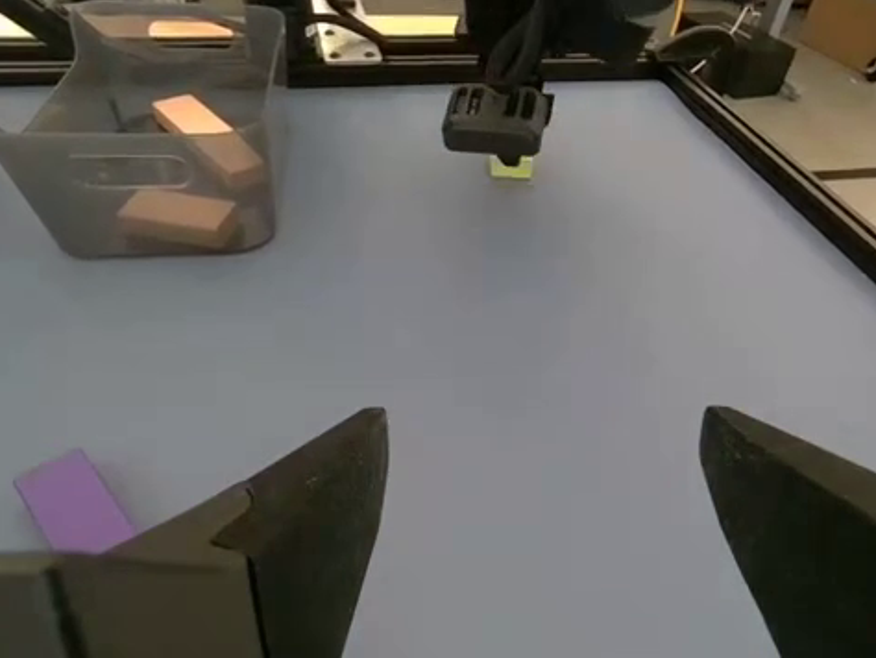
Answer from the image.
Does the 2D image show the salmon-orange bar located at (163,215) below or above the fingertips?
Above
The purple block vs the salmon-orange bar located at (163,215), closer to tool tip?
The purple block
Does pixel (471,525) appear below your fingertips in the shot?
Yes
